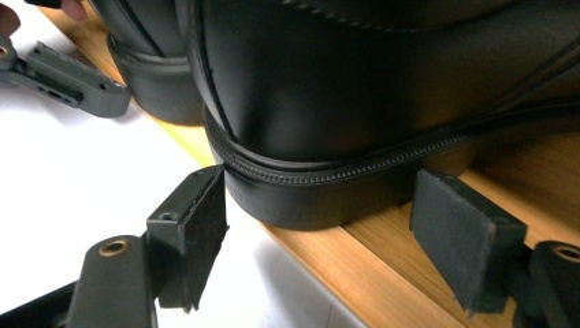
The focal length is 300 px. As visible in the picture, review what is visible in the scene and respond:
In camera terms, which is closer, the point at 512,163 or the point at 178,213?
the point at 178,213

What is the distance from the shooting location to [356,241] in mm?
112

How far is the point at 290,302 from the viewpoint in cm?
11.0

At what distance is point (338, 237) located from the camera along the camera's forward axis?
113 millimetres

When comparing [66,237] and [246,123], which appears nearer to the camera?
[246,123]

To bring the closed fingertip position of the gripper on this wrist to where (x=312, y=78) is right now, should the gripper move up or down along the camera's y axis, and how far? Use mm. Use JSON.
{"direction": "up", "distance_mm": 27}

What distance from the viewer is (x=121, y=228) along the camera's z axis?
0.442 ft

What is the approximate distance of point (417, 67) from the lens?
0.071m

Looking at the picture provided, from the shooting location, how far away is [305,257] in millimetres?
113

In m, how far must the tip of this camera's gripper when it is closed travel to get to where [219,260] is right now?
0.051

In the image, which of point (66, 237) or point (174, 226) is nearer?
point (174, 226)

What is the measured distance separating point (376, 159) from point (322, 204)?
2.0 cm

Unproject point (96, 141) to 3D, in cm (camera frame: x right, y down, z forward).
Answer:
(-10.7, -1.2, 16.4)

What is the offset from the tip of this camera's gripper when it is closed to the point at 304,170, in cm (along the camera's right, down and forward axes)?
(-0.5, -0.5, -3.0)

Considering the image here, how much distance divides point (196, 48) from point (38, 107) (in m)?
0.176

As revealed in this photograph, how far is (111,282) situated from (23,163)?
0.529 ft

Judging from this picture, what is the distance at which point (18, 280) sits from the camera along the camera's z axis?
0.418ft

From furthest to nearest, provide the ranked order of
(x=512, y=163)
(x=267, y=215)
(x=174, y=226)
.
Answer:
1. (x=512, y=163)
2. (x=267, y=215)
3. (x=174, y=226)

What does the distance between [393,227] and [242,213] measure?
0.063m

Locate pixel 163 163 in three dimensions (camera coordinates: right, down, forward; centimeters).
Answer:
(-6.4, 0.0, 15.1)

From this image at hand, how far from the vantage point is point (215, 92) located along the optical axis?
82 millimetres

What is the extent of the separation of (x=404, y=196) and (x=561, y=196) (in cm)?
7.3

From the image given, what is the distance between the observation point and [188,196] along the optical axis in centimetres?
7.3

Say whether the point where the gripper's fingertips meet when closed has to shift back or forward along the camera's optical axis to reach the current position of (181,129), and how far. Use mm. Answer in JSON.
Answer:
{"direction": "forward", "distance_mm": 45}

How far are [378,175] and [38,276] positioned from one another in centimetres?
14.7

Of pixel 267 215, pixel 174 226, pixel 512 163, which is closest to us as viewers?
pixel 174 226

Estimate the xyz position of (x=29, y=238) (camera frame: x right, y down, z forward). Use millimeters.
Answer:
(-121, 35, 138)
